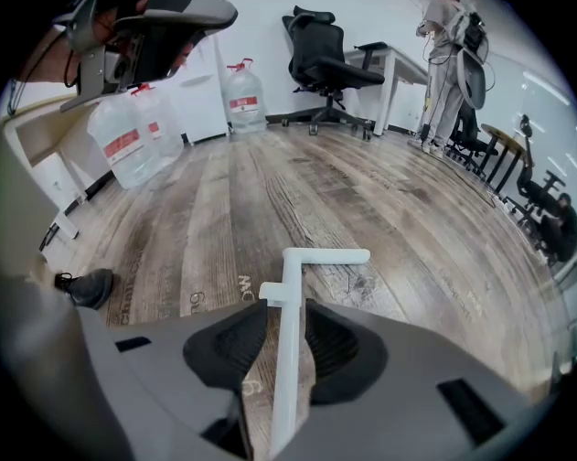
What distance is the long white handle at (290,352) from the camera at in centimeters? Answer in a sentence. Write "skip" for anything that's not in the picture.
In this image, the depth of the long white handle at (290,352) is roughly 10 centimetres.

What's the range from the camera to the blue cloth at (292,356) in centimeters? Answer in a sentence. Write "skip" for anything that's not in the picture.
skip

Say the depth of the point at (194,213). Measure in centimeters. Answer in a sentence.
The distance from the camera to the point at (194,213) is 28 centimetres.

